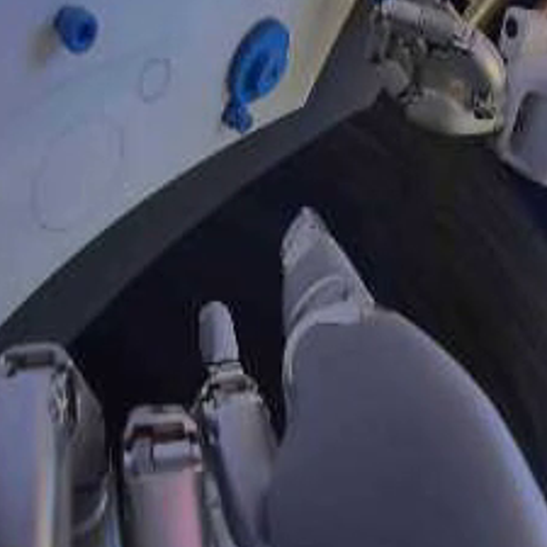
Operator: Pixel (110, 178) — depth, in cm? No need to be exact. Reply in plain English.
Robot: The distance between the lens and pixel (110, 178) is 21 centimetres.
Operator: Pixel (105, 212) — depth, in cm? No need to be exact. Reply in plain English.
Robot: The distance between the lens and pixel (105, 212) is 23 centimetres.
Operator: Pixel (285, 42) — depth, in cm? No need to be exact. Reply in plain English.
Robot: The distance between the lens and pixel (285, 42) is 26 centimetres.
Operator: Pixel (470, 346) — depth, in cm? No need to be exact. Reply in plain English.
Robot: The distance between the lens and pixel (470, 346) is 108 centimetres.
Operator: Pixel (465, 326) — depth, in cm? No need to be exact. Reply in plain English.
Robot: The distance between the lens and pixel (465, 326) is 112 centimetres.
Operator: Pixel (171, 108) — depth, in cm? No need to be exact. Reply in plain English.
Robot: The distance between the lens and pixel (171, 108) is 22 centimetres.
